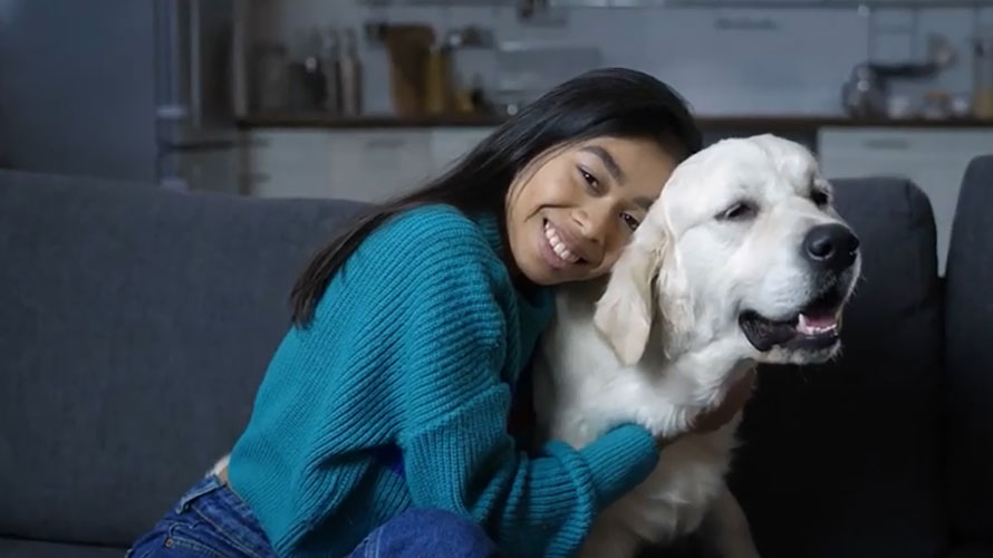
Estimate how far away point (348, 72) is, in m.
4.703
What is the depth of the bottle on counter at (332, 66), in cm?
470.7
